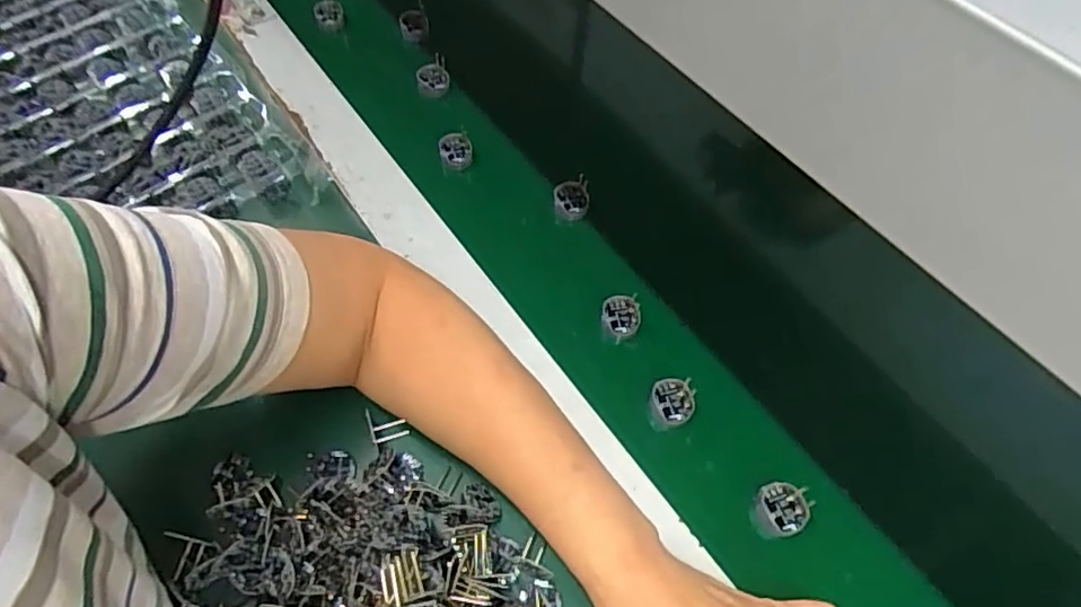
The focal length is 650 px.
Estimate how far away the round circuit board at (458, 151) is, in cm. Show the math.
Endpoints: (456, 132), (456, 170)
True span ≈ 3.2 cm
Span in the image = 170 − 132 = 38 px
Distance from the camera = focal length × true span ÷ span in the image = 650 × 3.2 ÷ 38 = 54.7 cm
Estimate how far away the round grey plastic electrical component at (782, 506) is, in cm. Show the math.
Endpoints: (752, 503), (815, 503)
True span ≈ 3.7 cm
Span in the image = 815 − 752 = 63 px
Distance from the camera = focal length × true span ÷ span in the image = 650 × 3.7 ÷ 63 = 38.2 cm
